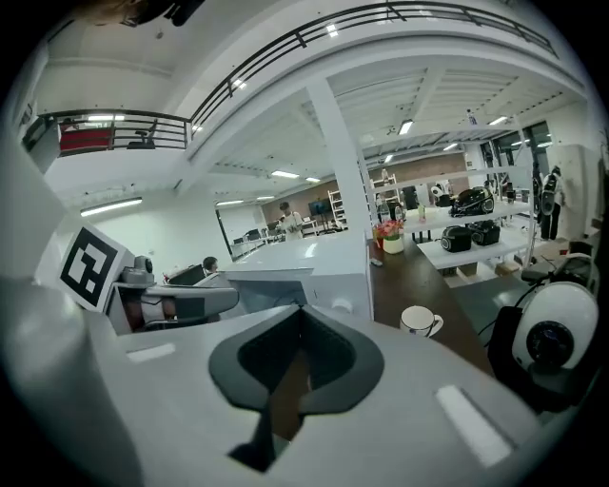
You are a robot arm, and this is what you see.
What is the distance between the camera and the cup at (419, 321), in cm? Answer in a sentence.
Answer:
The cup at (419, 321) has a depth from the camera of 23 centimeters.
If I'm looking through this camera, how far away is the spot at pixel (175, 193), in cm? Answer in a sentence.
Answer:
The distance from the camera to the spot at pixel (175, 193) is 269 centimeters.
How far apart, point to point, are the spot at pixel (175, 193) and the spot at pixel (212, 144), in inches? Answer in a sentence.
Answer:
The real-world distance between the spot at pixel (175, 193) and the spot at pixel (212, 144) is approximately 82 inches.
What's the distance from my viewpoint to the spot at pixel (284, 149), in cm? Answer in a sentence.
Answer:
The depth of the spot at pixel (284, 149) is 288 centimeters.
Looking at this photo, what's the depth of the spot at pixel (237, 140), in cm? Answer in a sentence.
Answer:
Measured from the camera, the spot at pixel (237, 140) is 162 centimeters away.
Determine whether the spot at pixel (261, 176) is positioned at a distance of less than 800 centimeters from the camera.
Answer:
yes
